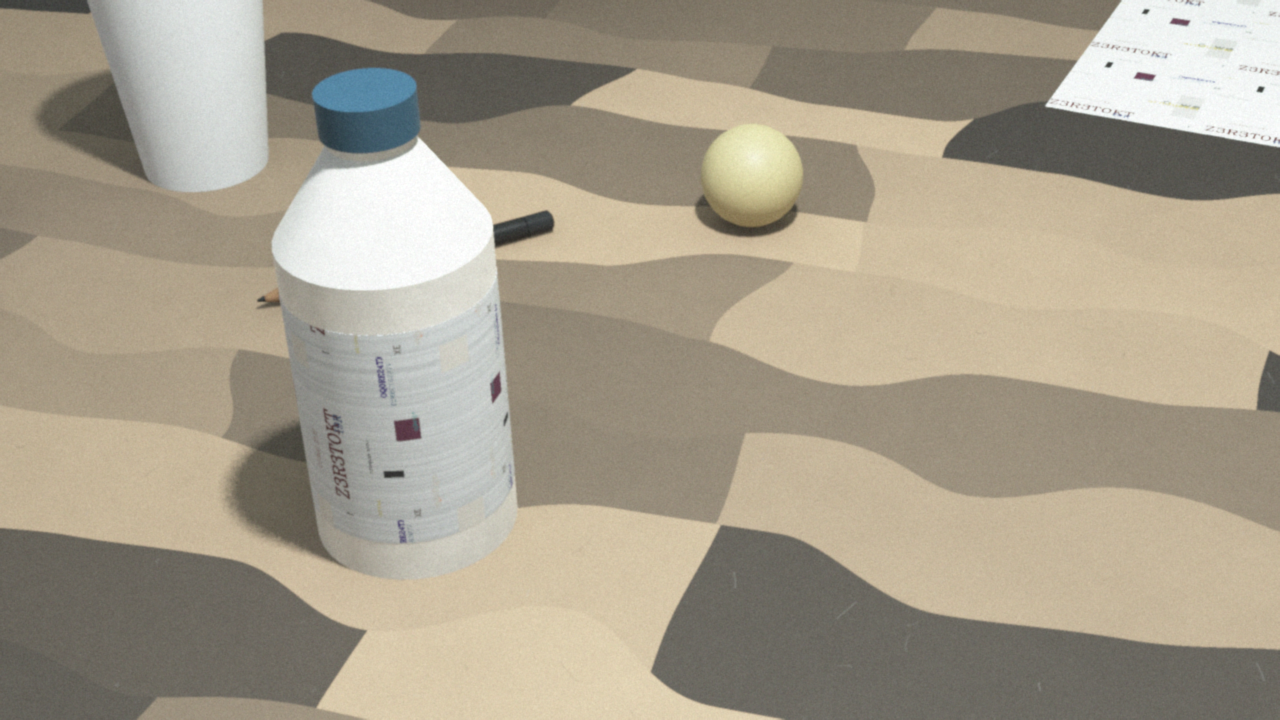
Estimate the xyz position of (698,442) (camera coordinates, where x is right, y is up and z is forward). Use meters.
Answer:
(0.021, -0.029, 0.638)

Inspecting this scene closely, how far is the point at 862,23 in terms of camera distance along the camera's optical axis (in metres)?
0.943

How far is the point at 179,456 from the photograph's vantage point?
641 millimetres

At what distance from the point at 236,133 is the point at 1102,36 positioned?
1.427ft

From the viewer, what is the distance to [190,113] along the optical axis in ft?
2.571

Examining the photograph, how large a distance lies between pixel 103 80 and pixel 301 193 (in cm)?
42.5

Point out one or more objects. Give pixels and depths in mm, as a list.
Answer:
- bottle (395,341): 531 mm

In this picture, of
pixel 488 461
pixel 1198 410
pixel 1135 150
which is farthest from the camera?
pixel 1135 150

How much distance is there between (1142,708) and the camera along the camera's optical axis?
20.55 inches

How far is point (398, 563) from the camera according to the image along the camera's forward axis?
1.892ft

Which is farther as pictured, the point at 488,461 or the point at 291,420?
the point at 291,420

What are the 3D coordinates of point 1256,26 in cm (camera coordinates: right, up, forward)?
(31.5, 17.0, 92.3)

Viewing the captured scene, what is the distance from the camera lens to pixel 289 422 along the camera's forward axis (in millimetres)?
656

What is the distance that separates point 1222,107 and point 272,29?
48.6cm

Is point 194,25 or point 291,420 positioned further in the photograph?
point 194,25

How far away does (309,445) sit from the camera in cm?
57.1

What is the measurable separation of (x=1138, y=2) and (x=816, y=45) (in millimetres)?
178

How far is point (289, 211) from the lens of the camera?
541 mm
